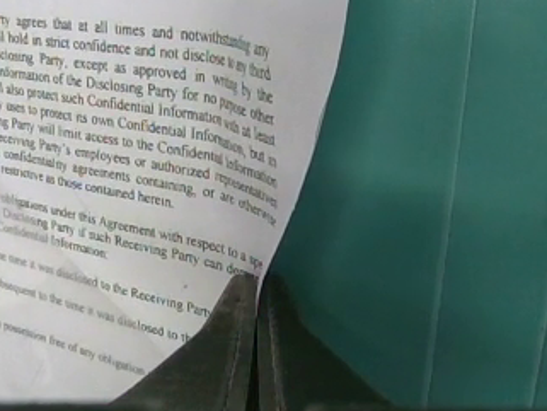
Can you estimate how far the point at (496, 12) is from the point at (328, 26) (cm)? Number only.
3.1
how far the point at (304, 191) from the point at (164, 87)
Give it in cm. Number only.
4.0
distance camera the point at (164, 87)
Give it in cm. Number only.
15.1
